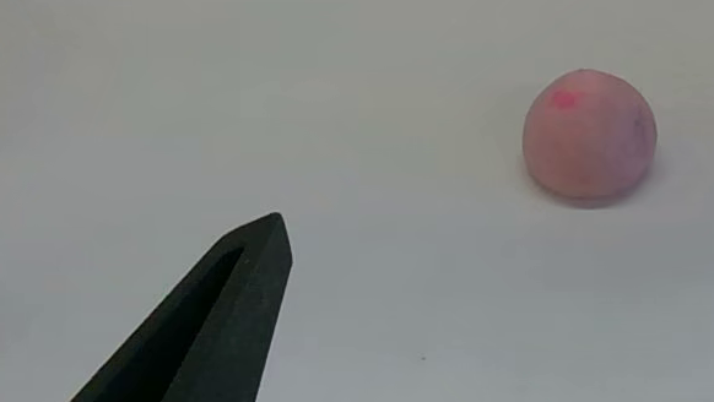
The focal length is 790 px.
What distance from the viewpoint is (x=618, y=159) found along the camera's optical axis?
1.111 ft

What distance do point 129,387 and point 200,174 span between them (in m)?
0.321

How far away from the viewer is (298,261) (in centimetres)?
35.1

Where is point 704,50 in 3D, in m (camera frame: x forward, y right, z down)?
(0.433, 0.198, -0.087)

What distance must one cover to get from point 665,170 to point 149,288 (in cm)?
23.7

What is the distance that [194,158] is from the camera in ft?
1.371

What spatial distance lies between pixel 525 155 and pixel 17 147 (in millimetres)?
259

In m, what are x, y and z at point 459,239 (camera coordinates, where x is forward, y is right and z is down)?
(0.345, 0.045, 0.017)

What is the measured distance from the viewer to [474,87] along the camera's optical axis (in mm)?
433

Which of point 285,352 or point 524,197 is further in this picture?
point 524,197

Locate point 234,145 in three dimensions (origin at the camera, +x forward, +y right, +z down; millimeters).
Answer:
(422, -58, -27)

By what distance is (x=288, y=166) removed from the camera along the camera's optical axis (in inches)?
15.90

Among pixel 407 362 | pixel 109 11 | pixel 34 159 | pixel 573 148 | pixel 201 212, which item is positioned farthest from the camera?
pixel 109 11

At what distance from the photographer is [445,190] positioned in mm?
372

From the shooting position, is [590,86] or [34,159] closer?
[590,86]

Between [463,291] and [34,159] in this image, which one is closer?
[463,291]

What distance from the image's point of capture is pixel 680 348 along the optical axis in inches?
11.09

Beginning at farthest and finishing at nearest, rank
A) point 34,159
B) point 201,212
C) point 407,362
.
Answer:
1. point 34,159
2. point 201,212
3. point 407,362

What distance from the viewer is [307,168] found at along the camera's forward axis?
40.0 cm

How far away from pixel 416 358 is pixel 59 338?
14.3 centimetres

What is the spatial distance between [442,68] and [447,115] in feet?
0.152

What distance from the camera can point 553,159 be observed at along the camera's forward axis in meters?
0.347

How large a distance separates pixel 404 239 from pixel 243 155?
107 mm
